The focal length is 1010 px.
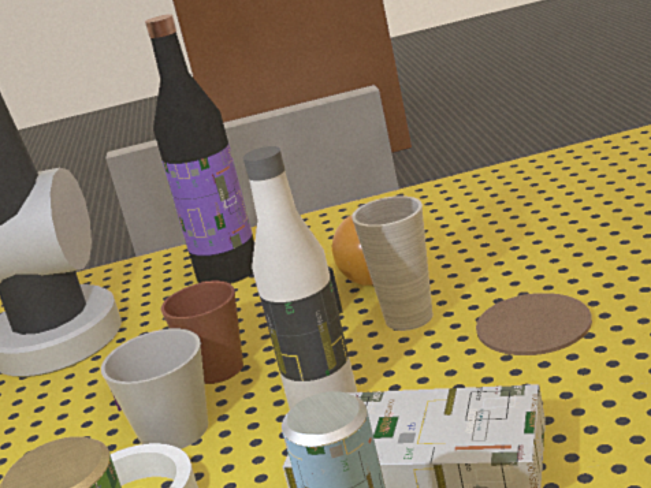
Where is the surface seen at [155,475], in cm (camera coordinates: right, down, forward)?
(-13.8, 18.7, 82.8)

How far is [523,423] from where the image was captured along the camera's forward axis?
0.730 meters

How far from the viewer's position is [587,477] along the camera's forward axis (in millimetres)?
717

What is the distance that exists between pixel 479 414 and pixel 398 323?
0.215m

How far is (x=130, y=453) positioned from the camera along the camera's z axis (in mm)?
823

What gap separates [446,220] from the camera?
3.821 ft

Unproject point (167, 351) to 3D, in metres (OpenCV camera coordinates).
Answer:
(-0.139, 0.095, 0.892)

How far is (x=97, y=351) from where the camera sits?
3.444ft

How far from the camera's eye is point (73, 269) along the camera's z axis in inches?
40.32

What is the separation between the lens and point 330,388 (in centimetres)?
83.9

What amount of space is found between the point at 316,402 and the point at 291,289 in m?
0.184

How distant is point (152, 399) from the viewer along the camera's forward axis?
2.703 feet

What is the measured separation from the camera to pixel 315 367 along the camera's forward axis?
82.8 centimetres

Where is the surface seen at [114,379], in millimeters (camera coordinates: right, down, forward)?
(-180, 115, 861)
